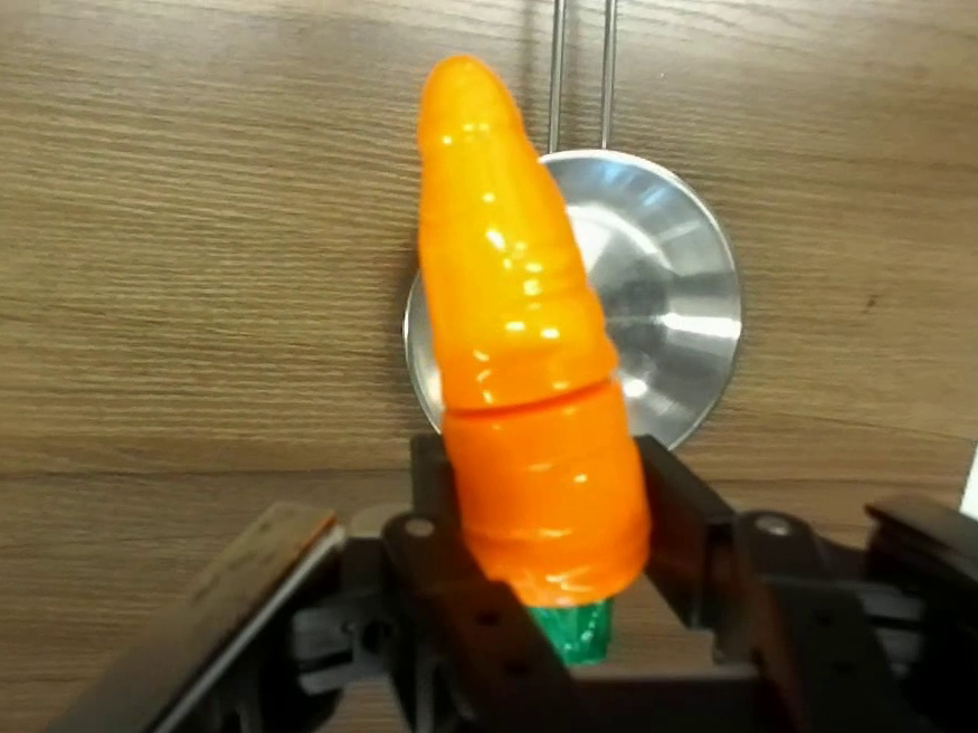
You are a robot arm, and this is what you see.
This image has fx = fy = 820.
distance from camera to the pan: 35.3 centimeters
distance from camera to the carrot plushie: 14.1 centimeters
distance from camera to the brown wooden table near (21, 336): 33.6 centimeters
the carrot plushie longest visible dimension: 11.3 centimeters
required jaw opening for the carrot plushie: 3.0 centimeters
